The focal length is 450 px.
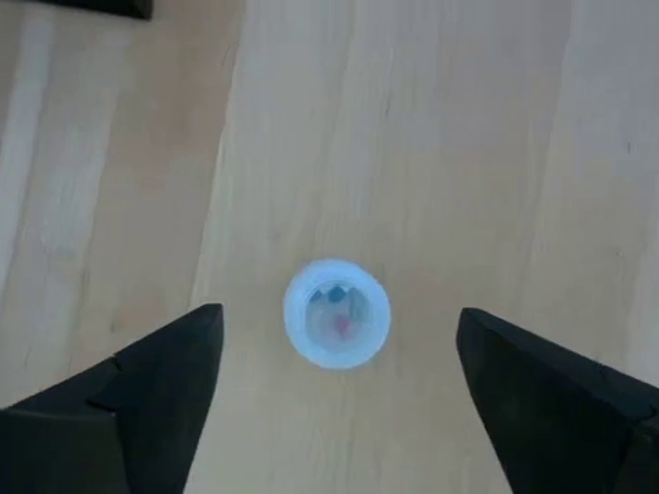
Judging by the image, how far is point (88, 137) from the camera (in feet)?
0.611

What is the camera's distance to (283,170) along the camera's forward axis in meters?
0.190

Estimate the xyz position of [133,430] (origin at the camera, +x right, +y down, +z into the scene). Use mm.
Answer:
(-28, 26, 62)

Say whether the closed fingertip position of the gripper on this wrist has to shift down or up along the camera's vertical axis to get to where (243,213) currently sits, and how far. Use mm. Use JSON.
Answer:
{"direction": "up", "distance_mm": 35}

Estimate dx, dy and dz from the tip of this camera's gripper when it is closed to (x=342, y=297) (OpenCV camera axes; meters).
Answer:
(0.001, -0.005, 0.024)

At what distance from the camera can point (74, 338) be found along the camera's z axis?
18.5cm

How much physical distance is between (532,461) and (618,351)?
5.79 inches

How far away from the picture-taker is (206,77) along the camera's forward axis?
0.189 m

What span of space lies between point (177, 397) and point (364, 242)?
12.6cm

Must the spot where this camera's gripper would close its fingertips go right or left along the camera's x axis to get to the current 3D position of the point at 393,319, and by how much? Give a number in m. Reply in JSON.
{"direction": "right", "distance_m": 0.024}

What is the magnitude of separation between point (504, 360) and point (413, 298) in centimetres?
10.6

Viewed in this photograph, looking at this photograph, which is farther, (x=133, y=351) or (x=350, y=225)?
(x=350, y=225)

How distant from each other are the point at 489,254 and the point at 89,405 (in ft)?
0.559

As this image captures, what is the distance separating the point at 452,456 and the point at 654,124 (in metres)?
0.167

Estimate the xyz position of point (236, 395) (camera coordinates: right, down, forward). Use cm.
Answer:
(-4.0, 6.4, 18.8)

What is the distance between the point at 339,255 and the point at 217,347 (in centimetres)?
9.7

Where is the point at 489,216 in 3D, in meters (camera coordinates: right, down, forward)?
(0.068, -0.013, 0.194)

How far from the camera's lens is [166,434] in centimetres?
7.3

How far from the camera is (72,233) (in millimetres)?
185

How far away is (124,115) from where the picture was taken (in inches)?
7.37

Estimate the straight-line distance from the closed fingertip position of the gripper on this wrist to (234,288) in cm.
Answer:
9.0

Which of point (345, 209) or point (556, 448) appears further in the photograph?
point (345, 209)

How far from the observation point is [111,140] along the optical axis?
18.7cm

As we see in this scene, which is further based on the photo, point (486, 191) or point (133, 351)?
point (486, 191)

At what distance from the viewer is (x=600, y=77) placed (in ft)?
0.649
